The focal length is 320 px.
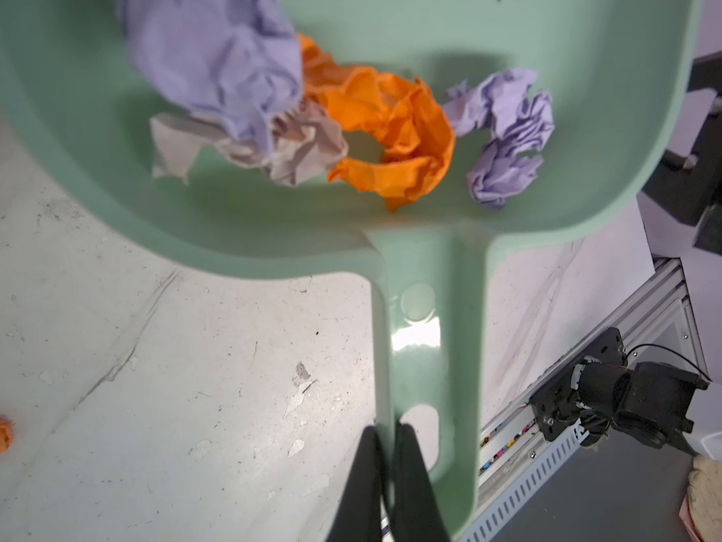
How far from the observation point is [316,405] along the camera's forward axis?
0.35 metres

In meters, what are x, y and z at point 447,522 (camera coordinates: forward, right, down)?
(0.093, 0.025, 0.067)

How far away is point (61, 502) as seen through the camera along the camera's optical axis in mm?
285

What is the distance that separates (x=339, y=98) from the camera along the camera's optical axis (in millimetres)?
80

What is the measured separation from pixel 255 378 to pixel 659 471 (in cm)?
71.1

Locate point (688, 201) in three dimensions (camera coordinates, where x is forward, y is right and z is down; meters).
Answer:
(0.130, 0.144, -0.028)

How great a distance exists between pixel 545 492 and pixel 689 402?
228 millimetres

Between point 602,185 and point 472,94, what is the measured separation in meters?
0.04

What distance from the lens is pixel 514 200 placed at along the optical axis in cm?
9.6

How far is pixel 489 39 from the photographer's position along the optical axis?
3.53 inches

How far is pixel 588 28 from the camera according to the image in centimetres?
8.7

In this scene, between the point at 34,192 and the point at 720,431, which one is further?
the point at 720,431

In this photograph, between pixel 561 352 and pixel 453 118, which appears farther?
pixel 561 352

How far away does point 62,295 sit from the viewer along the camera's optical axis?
0.916ft

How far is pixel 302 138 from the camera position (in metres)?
0.08

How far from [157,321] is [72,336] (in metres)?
0.06

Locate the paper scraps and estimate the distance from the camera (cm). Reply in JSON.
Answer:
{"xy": [386, 125], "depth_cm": 8.5}

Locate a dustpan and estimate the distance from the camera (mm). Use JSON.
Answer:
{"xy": [587, 50], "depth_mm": 88}

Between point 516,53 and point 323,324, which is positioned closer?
point 516,53
